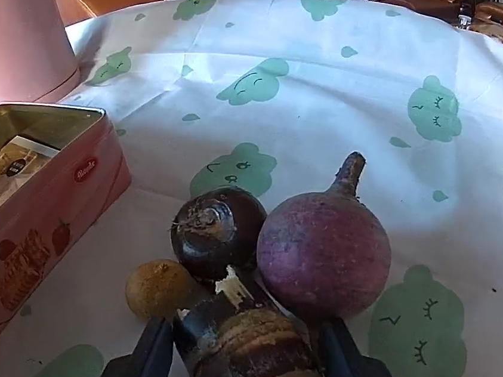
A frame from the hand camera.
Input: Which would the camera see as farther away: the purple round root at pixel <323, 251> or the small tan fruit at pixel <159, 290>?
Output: small tan fruit
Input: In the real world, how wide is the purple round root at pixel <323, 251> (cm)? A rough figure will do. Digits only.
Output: 4
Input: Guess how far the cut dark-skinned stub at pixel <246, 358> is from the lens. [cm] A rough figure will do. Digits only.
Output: 10
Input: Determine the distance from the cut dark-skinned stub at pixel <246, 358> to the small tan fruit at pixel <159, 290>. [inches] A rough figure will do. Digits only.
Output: 2
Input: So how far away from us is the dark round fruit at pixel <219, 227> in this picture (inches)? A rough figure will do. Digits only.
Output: 6
